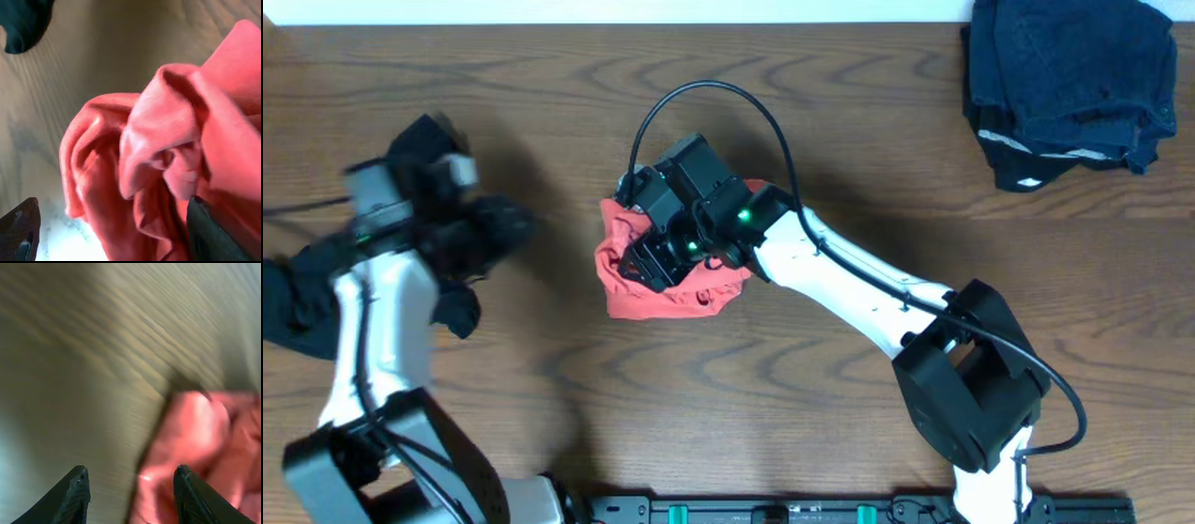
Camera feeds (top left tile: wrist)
Query: In image space from the wrist cam, does the gripper go up or down toward the T-shirt at (229, 124)?
Result: Up
Query: Which way must you shift to be aligned with the black garment at (13, 17): left or right?
Result: Left
Query: Please tell me if, in the camera image, the end effector must shift up or down to be aimed at the black garment at (13, 17).
Result: Up
Query: So is the T-shirt at (229, 124) left of the fingers, or right of them?
Result: Right
